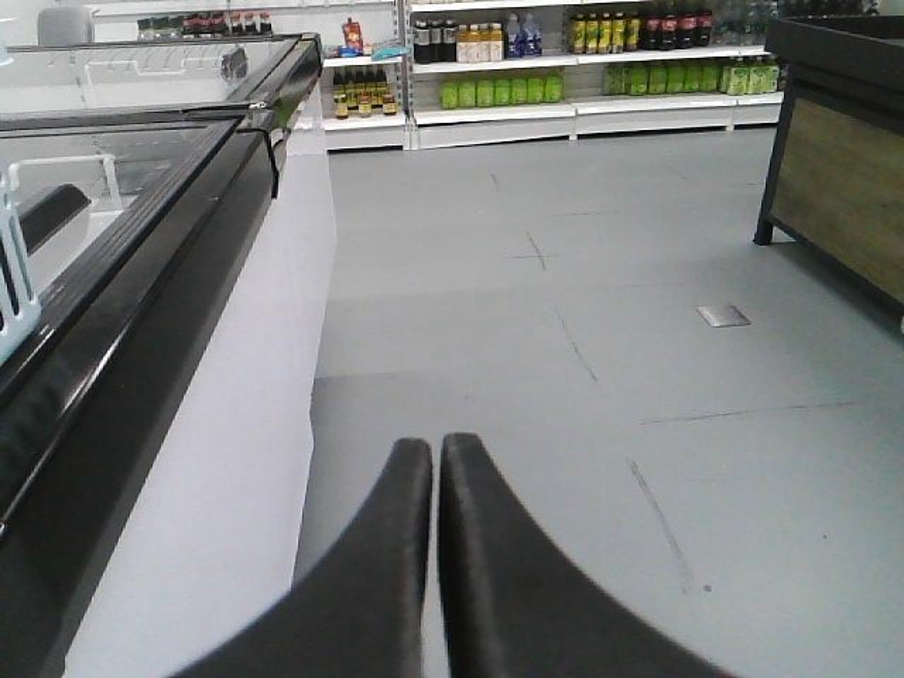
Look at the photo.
How far sideways must you move the gripper to be aligned with the light blue basket? Use inches. Use a full sentence.
The left-right offset of the light blue basket with respect to the end effector is 8.0 inches to the left.

